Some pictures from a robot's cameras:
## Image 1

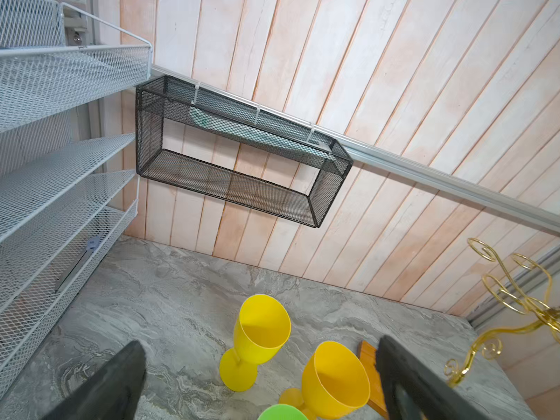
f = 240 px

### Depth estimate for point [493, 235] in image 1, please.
69.6 cm

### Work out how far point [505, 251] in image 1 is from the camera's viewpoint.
72.6 cm

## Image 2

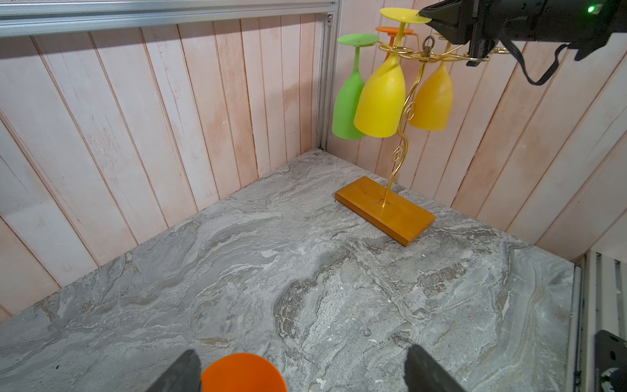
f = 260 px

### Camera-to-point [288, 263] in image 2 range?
51.5 cm

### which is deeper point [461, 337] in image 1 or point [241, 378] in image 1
point [461, 337] in image 1

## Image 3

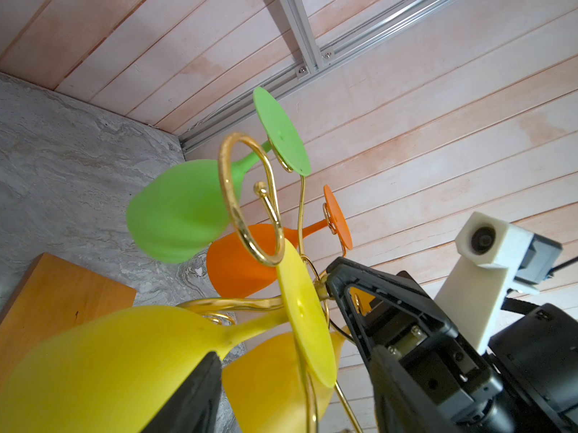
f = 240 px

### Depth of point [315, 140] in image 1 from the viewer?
45.2 cm

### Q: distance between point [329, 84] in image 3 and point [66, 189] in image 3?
52.8 cm

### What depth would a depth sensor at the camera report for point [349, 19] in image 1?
42.3 cm

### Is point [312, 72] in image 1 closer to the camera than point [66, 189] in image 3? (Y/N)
N

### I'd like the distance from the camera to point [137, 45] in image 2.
44.6 cm

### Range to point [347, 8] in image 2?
72.8 cm

